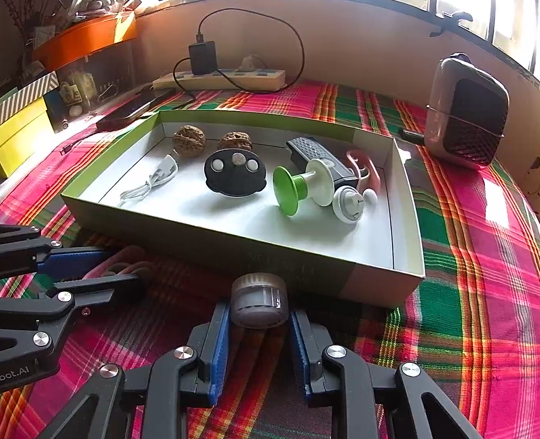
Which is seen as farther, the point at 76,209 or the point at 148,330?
the point at 76,209

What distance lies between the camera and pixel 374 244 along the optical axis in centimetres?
15.6

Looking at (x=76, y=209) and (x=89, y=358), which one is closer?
(x=89, y=358)

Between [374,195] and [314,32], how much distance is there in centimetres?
43.1

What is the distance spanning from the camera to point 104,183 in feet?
0.605

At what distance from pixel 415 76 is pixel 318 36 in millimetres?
207

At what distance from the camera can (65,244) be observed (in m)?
0.152

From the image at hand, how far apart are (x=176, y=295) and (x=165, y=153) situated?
0.162m

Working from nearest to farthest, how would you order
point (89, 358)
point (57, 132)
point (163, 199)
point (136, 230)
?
point (89, 358), point (136, 230), point (163, 199), point (57, 132)

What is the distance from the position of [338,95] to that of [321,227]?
13.26 inches

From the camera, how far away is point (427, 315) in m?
0.119

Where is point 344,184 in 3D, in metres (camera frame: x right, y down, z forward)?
(0.053, -0.025, 0.170)

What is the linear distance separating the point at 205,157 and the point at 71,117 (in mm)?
463

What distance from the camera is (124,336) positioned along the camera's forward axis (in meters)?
0.109

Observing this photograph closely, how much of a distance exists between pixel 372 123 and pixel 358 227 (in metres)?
0.214

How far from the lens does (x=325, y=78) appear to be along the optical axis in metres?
0.451

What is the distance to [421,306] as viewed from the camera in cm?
12.4

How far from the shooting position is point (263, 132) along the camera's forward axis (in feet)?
0.752

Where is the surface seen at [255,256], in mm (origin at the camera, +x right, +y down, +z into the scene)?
(-7, 18, 119)

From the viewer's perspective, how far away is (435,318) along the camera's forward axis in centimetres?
11.7

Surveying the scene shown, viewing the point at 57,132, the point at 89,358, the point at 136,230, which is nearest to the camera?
the point at 89,358

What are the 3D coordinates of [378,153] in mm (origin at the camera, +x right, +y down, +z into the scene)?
(100, -63, 209)
